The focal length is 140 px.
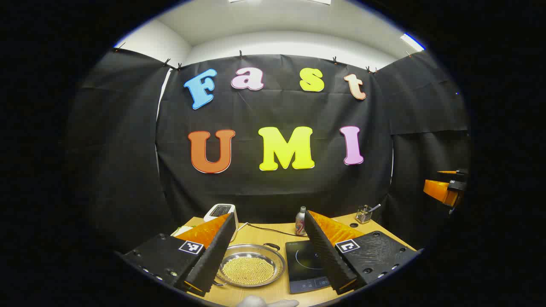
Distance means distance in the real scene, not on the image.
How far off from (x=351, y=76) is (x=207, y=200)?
145.3 cm

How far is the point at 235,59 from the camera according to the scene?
0.733 m

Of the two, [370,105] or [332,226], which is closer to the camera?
[332,226]

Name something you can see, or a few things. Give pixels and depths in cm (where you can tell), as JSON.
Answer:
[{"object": "black induction cooktop", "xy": [305, 264]}, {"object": "pot", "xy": [250, 266]}, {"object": "spoon", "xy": [375, 208], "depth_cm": 51.5}, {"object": "small bottle", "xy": [301, 221]}, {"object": "cable", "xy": [264, 230]}]

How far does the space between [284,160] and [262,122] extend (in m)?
0.276

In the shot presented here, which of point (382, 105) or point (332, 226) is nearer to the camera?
point (332, 226)

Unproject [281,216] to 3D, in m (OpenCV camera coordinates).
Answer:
(0.053, 0.425, 0.756)

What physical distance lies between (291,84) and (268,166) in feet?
1.974

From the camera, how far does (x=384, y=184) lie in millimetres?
696

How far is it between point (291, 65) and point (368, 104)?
0.654 m

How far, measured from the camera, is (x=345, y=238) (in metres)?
0.067

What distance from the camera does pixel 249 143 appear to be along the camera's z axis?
29.79 inches

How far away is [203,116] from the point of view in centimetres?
74.1

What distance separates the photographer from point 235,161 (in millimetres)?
750

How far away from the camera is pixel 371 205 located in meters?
0.716

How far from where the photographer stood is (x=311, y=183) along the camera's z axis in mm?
768

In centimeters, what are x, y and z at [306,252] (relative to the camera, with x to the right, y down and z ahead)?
(12.5, 40.7, 37.1)
